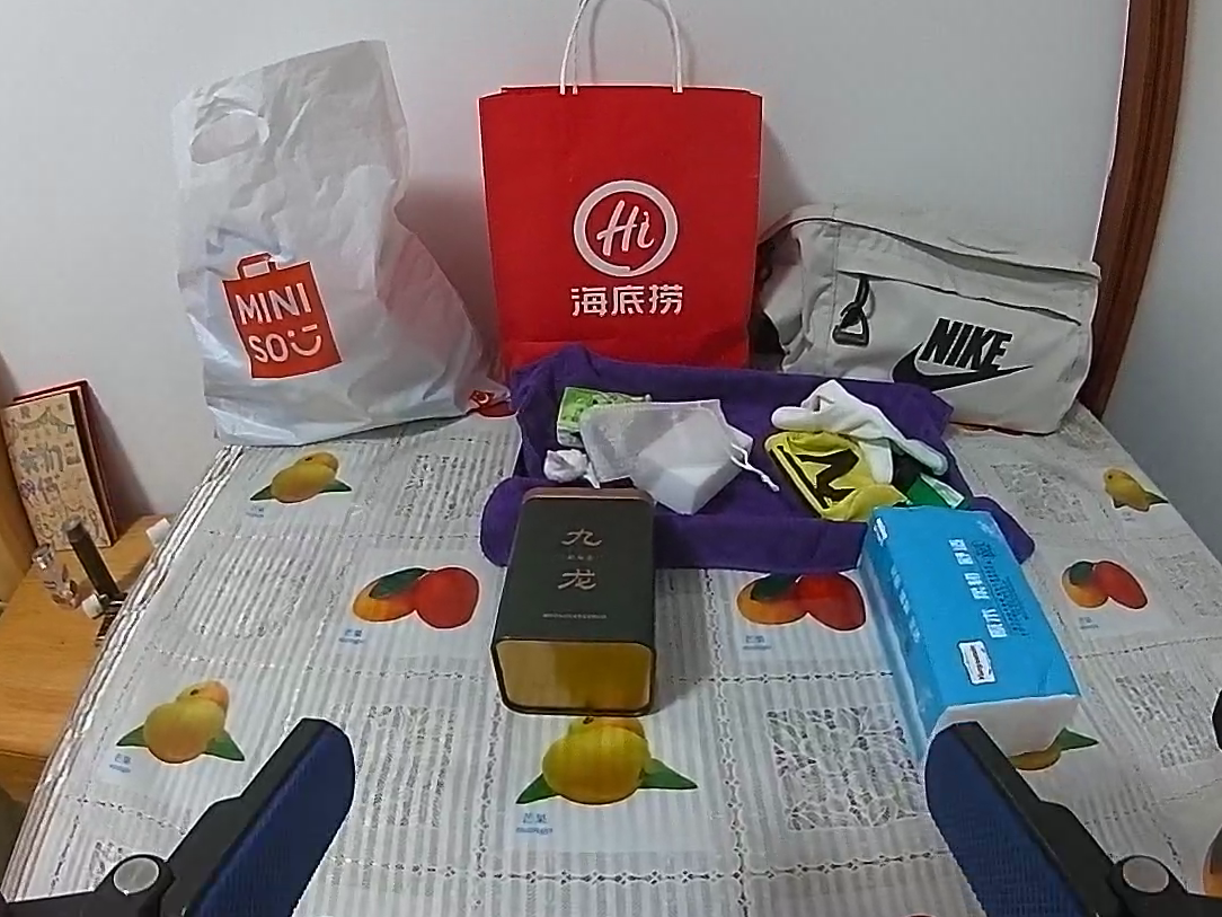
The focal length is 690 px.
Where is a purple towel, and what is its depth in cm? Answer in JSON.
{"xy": [743, 531], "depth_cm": 43.6}
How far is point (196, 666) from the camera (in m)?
0.37
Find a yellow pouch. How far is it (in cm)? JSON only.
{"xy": [822, 469], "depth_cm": 48.9}
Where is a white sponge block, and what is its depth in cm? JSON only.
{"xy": [692, 475], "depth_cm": 46.2}
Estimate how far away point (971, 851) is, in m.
0.09
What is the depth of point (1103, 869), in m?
0.07
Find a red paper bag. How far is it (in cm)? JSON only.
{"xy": [625, 221], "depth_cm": 52.9}
